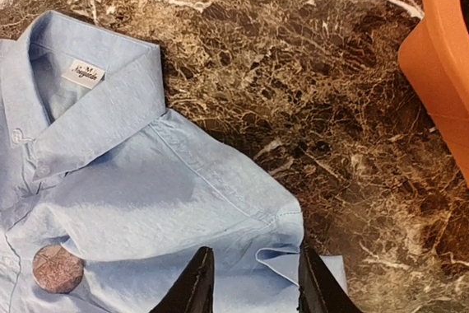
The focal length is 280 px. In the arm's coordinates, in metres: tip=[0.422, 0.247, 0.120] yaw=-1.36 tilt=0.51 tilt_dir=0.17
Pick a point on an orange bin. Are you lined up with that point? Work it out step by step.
Orange bin: pixel (459, 122)
Going straight down, the gripper lands at: (254, 208)
Error right in the picture ≈ 0.130 m
Error up in the picture ≈ 0.051 m
Picture right, in the arm's axes = (cos(yaw), sin(yaw)) = (cos(-1.36), sin(-1.36)) = (0.209, -0.978)
Picture up, in the arm's axes = (-sin(yaw), cos(yaw)) = (0.978, 0.209)
Move = error right × picture right + error up × picture up = 0.130 × (0.209, -0.978) + 0.051 × (0.978, 0.209) = (0.077, -0.116) m
Target = tip + move = (0.422, 0.247) + (0.077, -0.116) = (0.499, 0.131) m
Distance to move = √(0.077² + (-0.116)²) = 0.139 m
Lined up (within 0.02 m)? 0.139 ≥ 0.02, so no
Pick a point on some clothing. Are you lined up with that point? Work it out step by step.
Clothing: pixel (110, 177)
Going straight down, the gripper lands at: (254, 208)
Error right in the picture ≈ -0.098 m
Error up in the picture ≈ 0.016 m
Picture right, in the arm's axes = (cos(yaw), sin(yaw)) = (cos(-1.36), sin(-1.36)) = (0.209, -0.978)
Picture up, in the arm's axes = (-sin(yaw), cos(yaw)) = (0.978, 0.209)
Move = error right × picture right + error up × picture up = -0.098 × (0.209, -0.978) + 0.016 × (0.978, 0.209) = (-0.005, 0.099) m
Target = tip + move = (0.422, 0.247) + (-0.005, 0.099) = (0.417, 0.346) m
Distance to move = √((-0.005)² + 0.099²) = 0.099 m
Lined up (within 0.02 m)? 0.099 ≥ 0.02, so no
